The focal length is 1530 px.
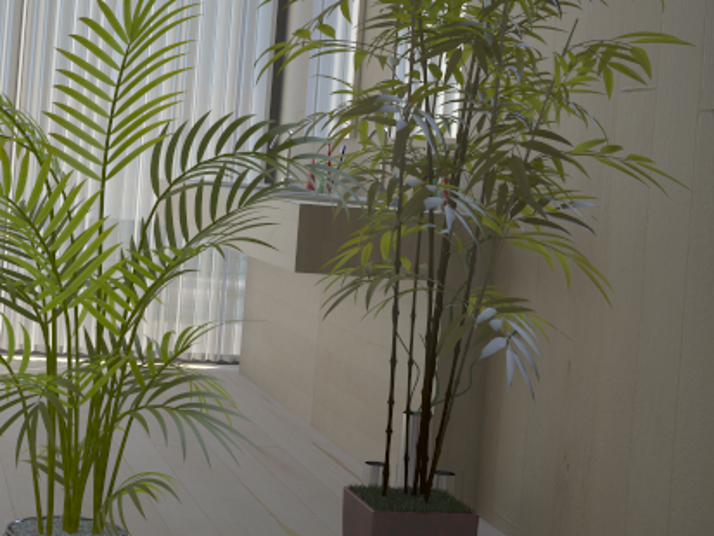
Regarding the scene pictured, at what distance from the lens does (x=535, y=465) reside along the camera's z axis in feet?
12.2

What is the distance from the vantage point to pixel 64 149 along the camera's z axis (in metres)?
6.15

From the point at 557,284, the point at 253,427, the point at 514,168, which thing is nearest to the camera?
the point at 514,168

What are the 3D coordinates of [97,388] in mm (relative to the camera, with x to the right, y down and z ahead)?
(-439, 203, 2586)

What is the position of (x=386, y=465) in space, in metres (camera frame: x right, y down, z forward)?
(0.05, 0.36, 2.87)

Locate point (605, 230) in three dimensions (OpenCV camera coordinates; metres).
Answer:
(0.54, -0.08, 3.42)

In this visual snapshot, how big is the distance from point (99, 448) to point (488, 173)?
84cm

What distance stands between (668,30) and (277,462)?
6.30ft

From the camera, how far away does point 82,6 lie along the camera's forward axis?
6143mm

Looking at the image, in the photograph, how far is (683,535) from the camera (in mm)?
3038

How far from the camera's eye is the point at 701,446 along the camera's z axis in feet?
9.80

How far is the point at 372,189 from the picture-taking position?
2.80 metres

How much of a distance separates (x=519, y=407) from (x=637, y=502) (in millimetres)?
648

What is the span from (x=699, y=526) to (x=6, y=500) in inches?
65.8

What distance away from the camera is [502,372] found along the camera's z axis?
3.95 metres

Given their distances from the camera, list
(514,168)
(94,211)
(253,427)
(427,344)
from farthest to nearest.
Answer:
(94,211)
(253,427)
(427,344)
(514,168)

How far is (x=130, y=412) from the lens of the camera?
2606 mm

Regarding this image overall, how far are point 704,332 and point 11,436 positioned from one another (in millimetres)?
2318

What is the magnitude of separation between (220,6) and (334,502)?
2.87m

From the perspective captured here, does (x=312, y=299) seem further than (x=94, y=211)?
No

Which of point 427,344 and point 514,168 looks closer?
point 514,168

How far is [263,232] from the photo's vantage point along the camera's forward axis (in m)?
4.26
